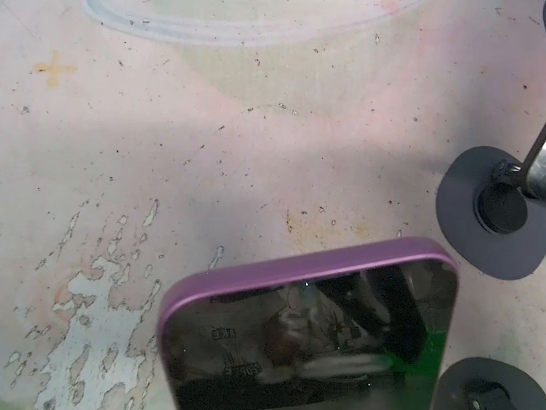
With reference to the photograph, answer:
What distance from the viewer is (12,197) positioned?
8.53 inches

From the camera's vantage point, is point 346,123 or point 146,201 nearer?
point 146,201

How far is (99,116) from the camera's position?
235 mm

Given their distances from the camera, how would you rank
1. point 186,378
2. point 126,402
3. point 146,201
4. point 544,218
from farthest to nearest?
point 544,218, point 146,201, point 126,402, point 186,378

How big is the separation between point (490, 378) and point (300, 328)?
0.645 ft

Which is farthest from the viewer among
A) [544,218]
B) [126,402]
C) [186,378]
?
[544,218]

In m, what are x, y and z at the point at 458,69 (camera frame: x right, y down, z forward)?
(0.139, -0.092, 0.276)

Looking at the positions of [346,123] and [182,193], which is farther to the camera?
[346,123]

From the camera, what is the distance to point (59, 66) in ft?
0.794

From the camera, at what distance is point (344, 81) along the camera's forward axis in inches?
10.31

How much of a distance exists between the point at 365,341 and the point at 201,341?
38 mm

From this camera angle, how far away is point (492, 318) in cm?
22.5

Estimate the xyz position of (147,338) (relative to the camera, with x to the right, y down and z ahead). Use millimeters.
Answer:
(-69, 69, 202)

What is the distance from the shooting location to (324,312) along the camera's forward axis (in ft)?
0.264

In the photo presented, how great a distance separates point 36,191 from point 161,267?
0.275ft

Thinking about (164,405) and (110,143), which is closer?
(164,405)

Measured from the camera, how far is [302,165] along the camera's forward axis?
241 mm

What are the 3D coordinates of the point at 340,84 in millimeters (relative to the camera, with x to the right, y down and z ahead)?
(48, -77, 261)

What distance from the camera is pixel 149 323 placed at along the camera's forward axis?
204mm

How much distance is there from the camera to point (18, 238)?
21.0cm

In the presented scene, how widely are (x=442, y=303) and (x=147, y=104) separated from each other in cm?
21.2

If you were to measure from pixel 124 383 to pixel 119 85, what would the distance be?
0.167m

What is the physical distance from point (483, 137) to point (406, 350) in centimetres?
22.2
